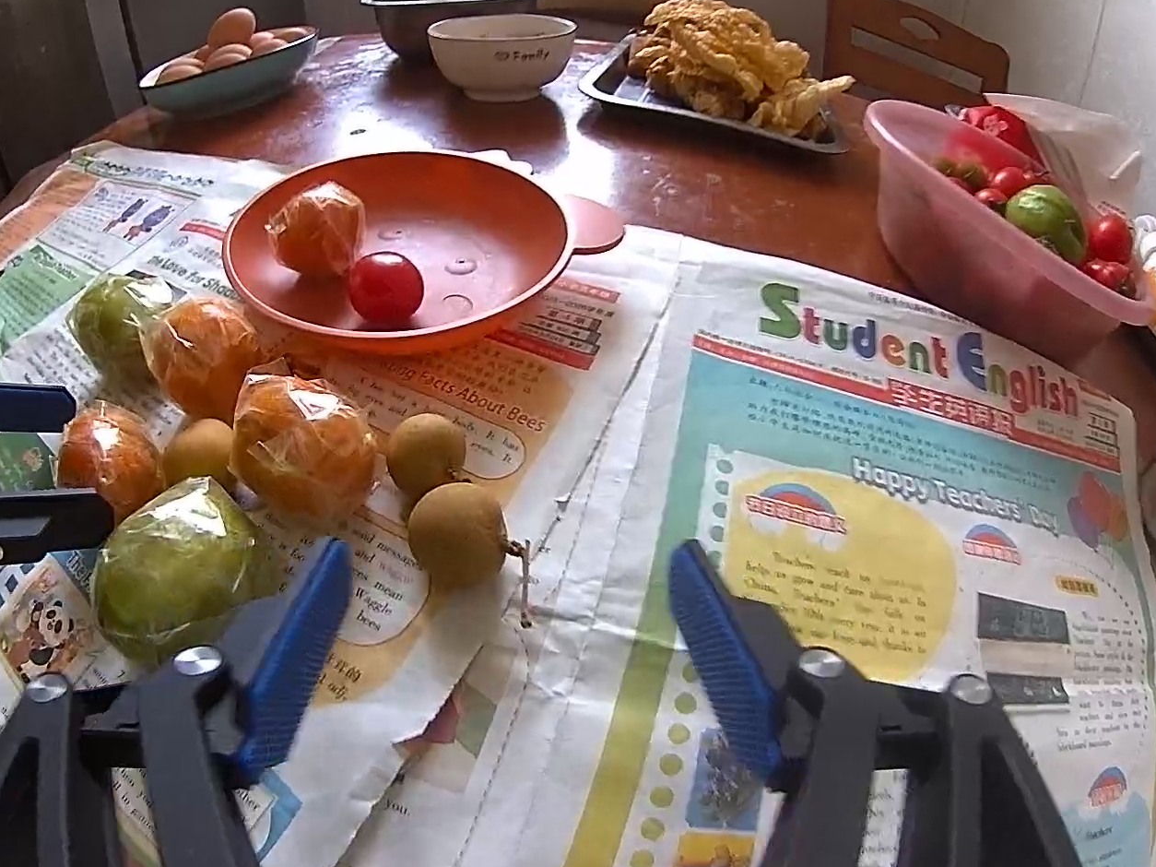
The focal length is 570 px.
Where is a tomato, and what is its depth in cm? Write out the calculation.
Pixel: (384, 282)
Edge pixels: (347, 290), (424, 290)
Size in the image = 424 − 347 = 77 px
Real size ≈ 2.9 cm
Distance = focal length × real size ÷ size in the image = 570 × 2.9 ÷ 77 = 21.5 cm
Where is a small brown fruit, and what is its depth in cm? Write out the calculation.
Pixel: (425, 449)
Edge pixels: (389, 470), (463, 433)
Size in the image = √((463 − 389)² + (470 − 433)²) = 83 px
Real size ≈ 2.3 cm
Distance = focal length × real size ÷ size in the image = 570 × 2.3 ÷ 83 = 15.8 cm
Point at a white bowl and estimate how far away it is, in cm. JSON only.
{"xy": [497, 58], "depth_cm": 34.2}
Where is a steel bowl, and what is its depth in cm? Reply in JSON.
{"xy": [405, 12], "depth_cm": 41.5}
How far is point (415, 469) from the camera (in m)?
0.15
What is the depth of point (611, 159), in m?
0.32
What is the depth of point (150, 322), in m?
0.17
